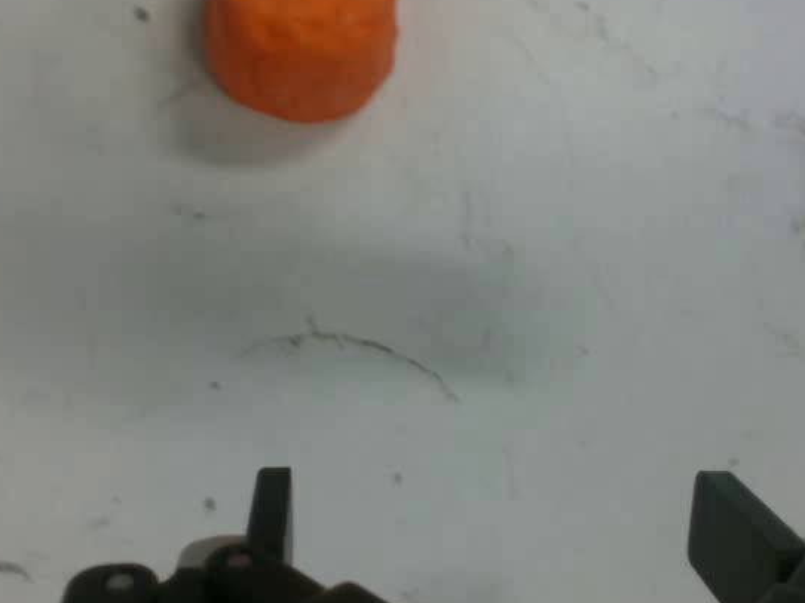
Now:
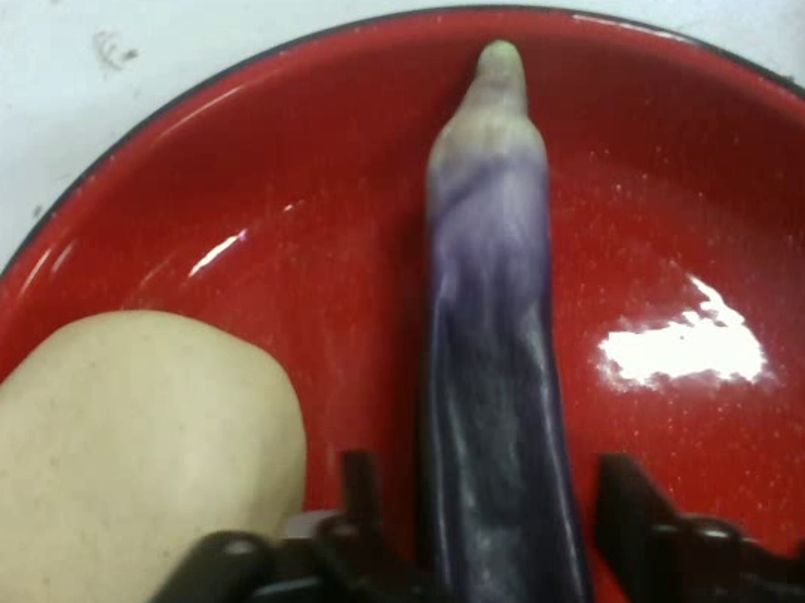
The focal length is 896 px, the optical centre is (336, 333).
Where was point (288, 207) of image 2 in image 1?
out of view
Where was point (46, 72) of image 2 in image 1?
out of view
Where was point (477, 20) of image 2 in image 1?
out of view
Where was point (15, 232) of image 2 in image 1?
out of view
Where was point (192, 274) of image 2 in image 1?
out of view
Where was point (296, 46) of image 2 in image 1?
out of view
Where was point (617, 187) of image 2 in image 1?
out of view
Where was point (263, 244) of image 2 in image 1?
out of view
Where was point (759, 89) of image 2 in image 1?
out of view
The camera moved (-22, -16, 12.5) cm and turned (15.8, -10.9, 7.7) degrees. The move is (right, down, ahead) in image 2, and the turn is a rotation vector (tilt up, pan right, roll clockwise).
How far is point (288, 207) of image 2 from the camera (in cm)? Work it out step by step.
Same point in image 1: out of view, so can't triangulate
Depth ≈ 25.1 cm
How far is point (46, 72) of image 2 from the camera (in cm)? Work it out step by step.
Same point in image 1: out of view, so can't triangulate
Depth ≈ 27.7 cm
